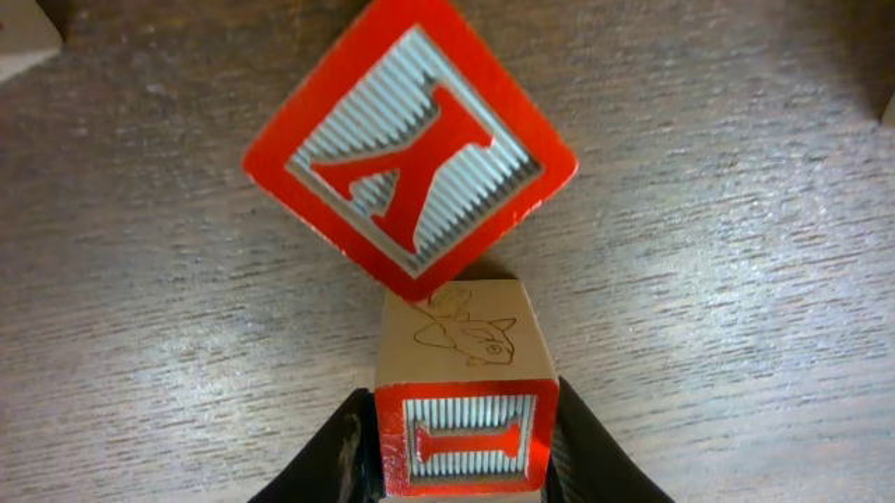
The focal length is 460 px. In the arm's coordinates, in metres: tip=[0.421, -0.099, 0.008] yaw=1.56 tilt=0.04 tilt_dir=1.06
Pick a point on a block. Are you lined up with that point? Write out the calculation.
Block: at (467, 384)
Going straight down, the gripper lands at: (443, 412)
Gap right in the picture ≈ 0.003 m
Gap up in the picture ≈ 0.020 m
Picture right, in the arm's axes = (cos(yaw), sin(yaw)) = (cos(1.56), sin(1.56)) = (0.011, 1.000)
Picture up, in the arm's axes = (-sin(yaw), cos(yaw)) = (-1.000, 0.011)
Move = gap right * picture right + gap up * picture up = 0.003 * (0.011, 1.000) + 0.020 * (-1.000, 0.011) = (-0.020, 0.003) m
New position = tip + move = (0.421, -0.099) + (-0.020, 0.003) = (0.401, -0.096) m
Distance to move = sqrt((-0.020)^2 + 0.003^2) = 0.02022 m
Lined up (within 0.02 m)? 0.02022 >= 0.02, so no
